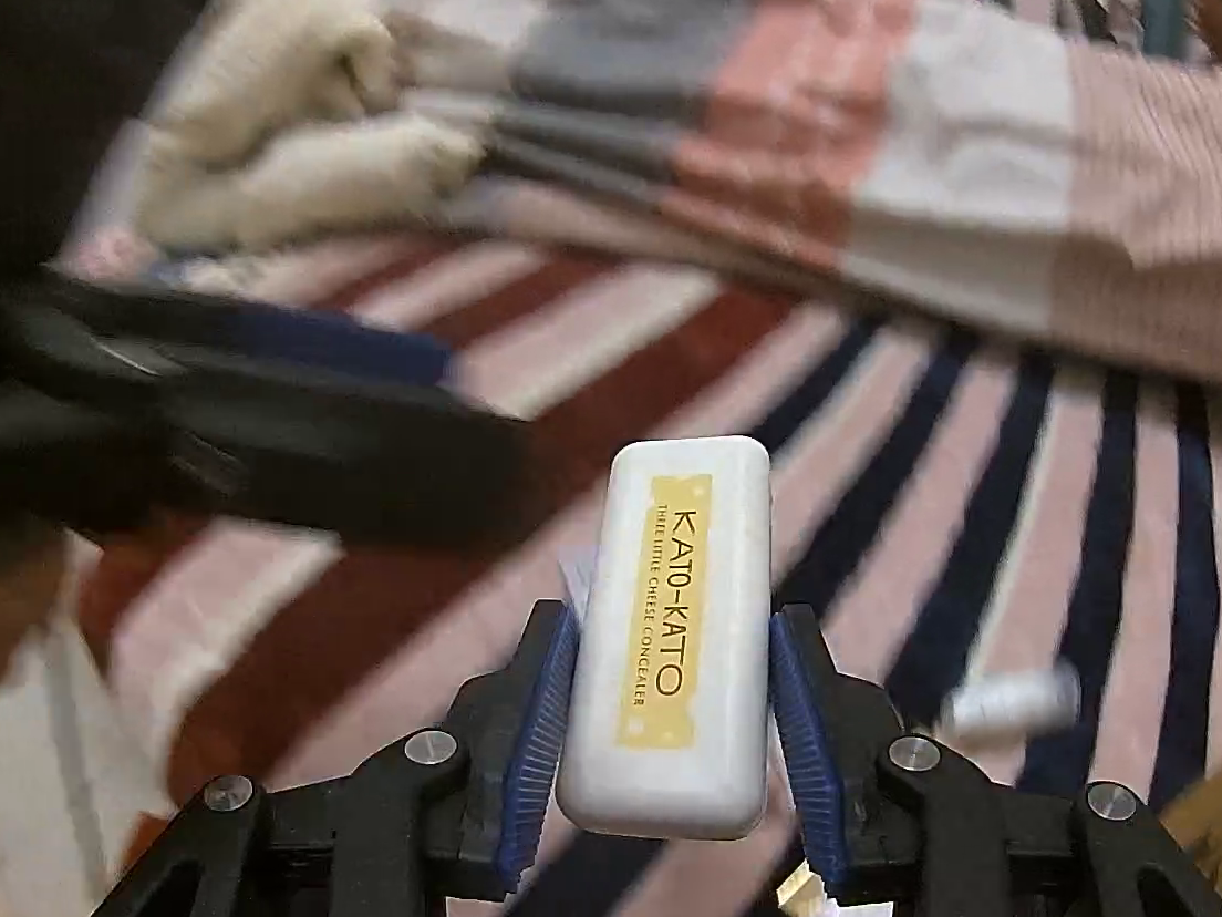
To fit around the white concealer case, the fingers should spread 3.3 cm.
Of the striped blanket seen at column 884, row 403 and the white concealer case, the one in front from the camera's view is the white concealer case.
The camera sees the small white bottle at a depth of 24.1 cm.
